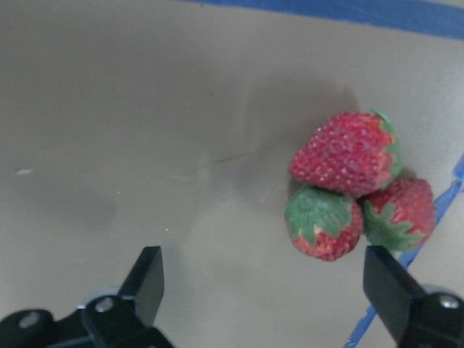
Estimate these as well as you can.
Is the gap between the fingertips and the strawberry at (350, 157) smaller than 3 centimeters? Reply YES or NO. NO
